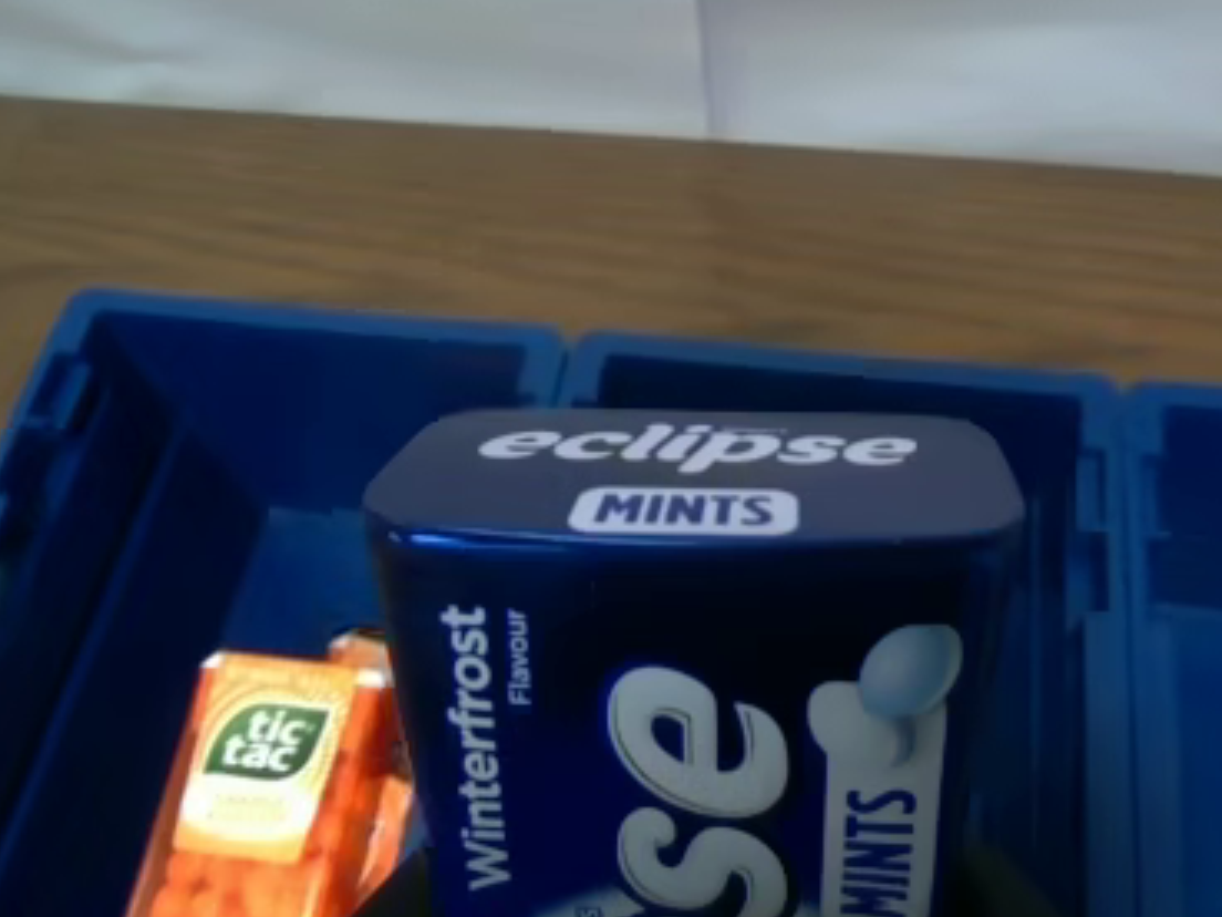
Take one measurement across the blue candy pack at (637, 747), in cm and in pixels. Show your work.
Actual span ≈ 3.2 cm
Edge pixels: (413, 747), (961, 747)
Span in pixels = 961 − 413 = 548 px
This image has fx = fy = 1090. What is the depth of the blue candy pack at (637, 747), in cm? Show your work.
Distance = focal length × actual span / span in pixels = 1090 × 3.2 / 548 = 6.4 cm
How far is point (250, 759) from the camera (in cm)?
20.1
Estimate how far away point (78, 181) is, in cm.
33.9
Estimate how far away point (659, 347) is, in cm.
20.0
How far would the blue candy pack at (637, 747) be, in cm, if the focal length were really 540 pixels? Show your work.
Distance = focal length × actual span / span in pixels = 540 × 3.2 / 548 = 3.2 cm
